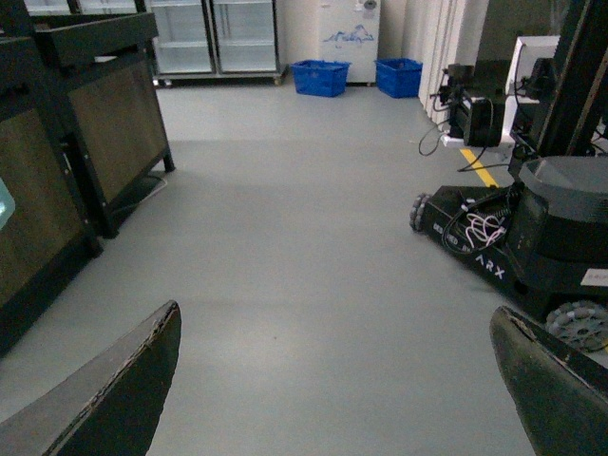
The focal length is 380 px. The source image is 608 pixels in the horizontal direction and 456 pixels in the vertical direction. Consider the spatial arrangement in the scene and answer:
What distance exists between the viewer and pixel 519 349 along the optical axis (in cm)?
8.7

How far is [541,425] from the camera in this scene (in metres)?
0.081

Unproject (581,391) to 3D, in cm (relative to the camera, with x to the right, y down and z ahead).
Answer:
(5.2, 3.0, 7.0)

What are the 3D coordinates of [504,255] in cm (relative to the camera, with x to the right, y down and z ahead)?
(51.1, 5.8, 95.8)

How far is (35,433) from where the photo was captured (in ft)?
0.192

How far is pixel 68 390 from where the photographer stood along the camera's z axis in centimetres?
6.7

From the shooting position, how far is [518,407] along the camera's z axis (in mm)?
88

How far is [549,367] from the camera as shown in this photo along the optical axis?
7.7 centimetres

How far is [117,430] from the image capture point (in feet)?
0.235

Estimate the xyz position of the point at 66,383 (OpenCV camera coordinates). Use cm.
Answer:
(-4.4, 2.8, 6.9)

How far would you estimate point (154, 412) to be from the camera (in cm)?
8.5

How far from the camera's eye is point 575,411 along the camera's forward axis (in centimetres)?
7.2
